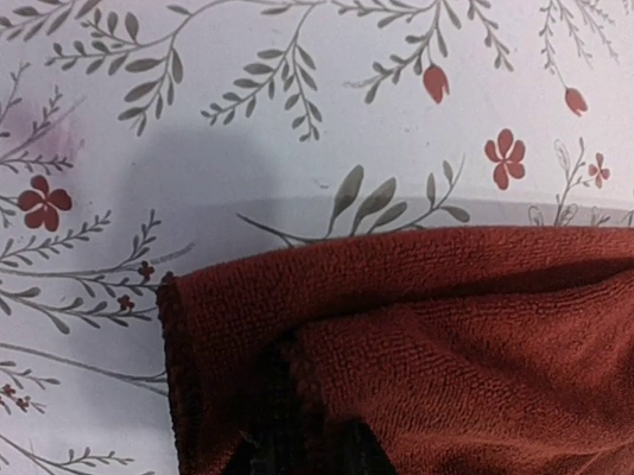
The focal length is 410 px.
Input: Can you tell how far the surface at x=152, y=366 is from the camera?
A) 10 cm
B) 16 cm
Output: A
Input: What's the z-distance of the surface at x=381, y=238 from the camera?
A) 6 cm
B) 16 cm
C) 26 cm
D) 10 cm
Output: D
Input: depth check: the surface at x=251, y=331 vs the surface at x=613, y=63, which is farther
A) the surface at x=613, y=63
B) the surface at x=251, y=331
Output: A
